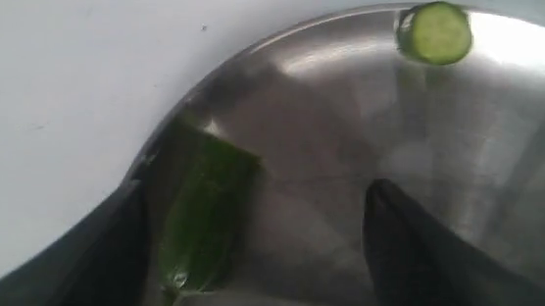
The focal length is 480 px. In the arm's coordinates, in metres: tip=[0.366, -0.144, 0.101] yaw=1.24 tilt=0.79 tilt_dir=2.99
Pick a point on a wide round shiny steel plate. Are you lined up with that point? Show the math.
Wide round shiny steel plate: at (339, 113)
Going straight down, the gripper lands at: (294, 264)
Gap right in the picture ≈ 0.023 m
Gap up in the picture ≈ 0.064 m
Picture right, in the arm's axes = (cos(yaw), sin(yaw)) = (cos(1.24), sin(1.24)) = (0.325, 0.946)
Picture up, in the arm's axes = (-sin(yaw), cos(yaw)) = (-0.946, 0.325)
Move = gap right × picture right + gap up × picture up = 0.023 × (0.325, 0.946) + 0.064 × (-0.946, 0.325) = (-0.053, 0.043) m
Goal = tip + move = (0.366, -0.144) + (-0.053, 0.043) = (0.313, -0.101) m
Length of the move = √((-0.053)² + 0.043²) = 0.068 m
Lined up (within 0.02 m)? 0.068 ≥ 0.02, so no
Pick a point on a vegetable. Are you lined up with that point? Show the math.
Vegetable: at (434, 34)
Going straight down, the gripper lands at: (294, 264)
Gap right in the picture ≈ 0.065 m
Gap up in the picture ≈ 0.090 m
Picture right, in the arm's axes = (cos(yaw), sin(yaw)) = (cos(1.24), sin(1.24)) = (0.325, 0.946)
Picture up, in the arm's axes = (-sin(yaw), cos(yaw)) = (-0.946, 0.325)
Move = gap right × picture right + gap up × picture up = 0.065 × (0.325, 0.946) + 0.090 × (-0.946, 0.325) = (-0.064, 0.091) m
Goal = tip + move = (0.366, -0.144) + (-0.064, 0.091) = (0.302, -0.053) m
Length of the move = √((-0.064)² + 0.091²) = 0.111 m
Lined up (within 0.02 m)? 0.111 ≥ 0.02, so no
